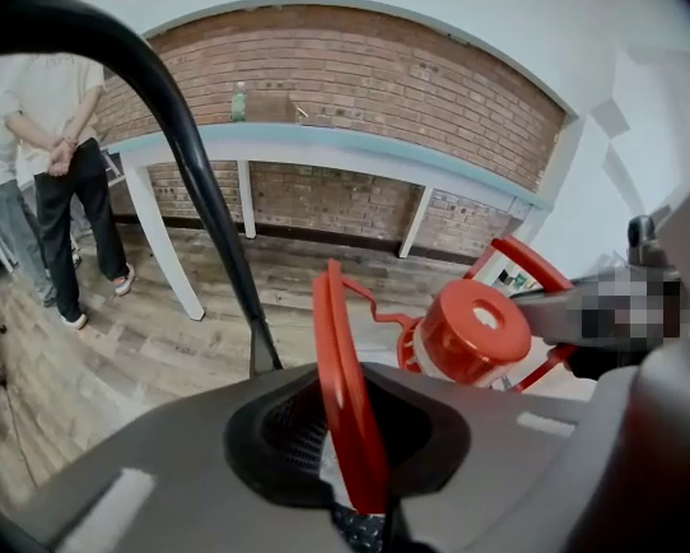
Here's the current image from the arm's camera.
the surface at (257, 217) further from lens than the surface at (274, 306)

Yes

Estimate the distance between the camera and the surface at (353, 149). Answer in centimeters.

~30.7 cm

Could you estimate how far the surface at (374, 111) is from the camera? Answer in centimeters.

~79.8 cm

Who is nearer to the camera, the surface at (441, 124) or the surface at (462, 265)?

The surface at (441, 124)

Give me the depth of the surface at (337, 249). Answer in centimeters.

~131.0 cm

Distance between the surface at (374, 111) and the surface at (257, 217) please
Answer in centimeters.

~96.9 cm

